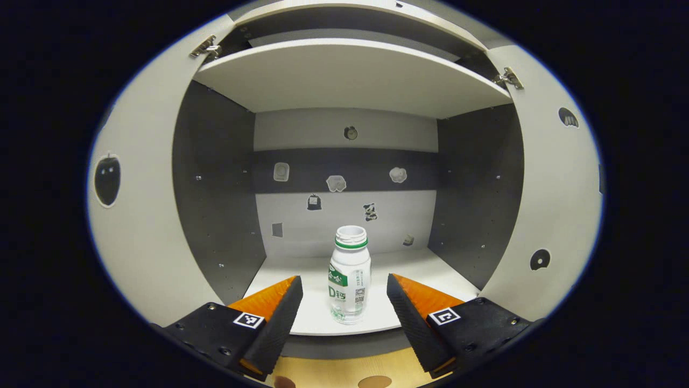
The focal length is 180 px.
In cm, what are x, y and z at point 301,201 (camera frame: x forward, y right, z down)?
(41.4, -10.4, 1.1)

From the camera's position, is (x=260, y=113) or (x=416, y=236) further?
(x=416, y=236)

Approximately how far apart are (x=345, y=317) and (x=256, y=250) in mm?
283

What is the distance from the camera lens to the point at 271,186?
0.396 meters

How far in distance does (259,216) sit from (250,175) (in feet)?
0.407

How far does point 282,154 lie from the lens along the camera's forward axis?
38.3 cm

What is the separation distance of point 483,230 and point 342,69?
41.6 centimetres

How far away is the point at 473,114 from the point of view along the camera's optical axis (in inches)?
10.01

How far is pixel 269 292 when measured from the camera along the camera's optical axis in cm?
10.6

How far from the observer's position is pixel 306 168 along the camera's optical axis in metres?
0.398

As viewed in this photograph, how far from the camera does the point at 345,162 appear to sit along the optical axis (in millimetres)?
407

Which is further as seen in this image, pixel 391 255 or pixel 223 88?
pixel 391 255

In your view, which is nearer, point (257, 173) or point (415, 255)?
point (257, 173)

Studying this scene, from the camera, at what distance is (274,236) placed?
425 millimetres

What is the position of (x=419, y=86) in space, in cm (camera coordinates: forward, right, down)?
(21.7, 13.2, -21.8)

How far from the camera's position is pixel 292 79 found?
0.208m

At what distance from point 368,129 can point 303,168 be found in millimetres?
194

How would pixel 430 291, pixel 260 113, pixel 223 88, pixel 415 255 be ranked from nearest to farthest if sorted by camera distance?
pixel 430 291, pixel 223 88, pixel 260 113, pixel 415 255

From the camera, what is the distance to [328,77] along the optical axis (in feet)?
0.694

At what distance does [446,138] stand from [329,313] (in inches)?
21.02

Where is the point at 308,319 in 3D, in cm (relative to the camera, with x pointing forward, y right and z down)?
(22.5, -6.1, 24.3)

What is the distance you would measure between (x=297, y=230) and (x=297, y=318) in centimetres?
25.3

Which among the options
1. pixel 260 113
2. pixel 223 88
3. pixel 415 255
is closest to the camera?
pixel 223 88
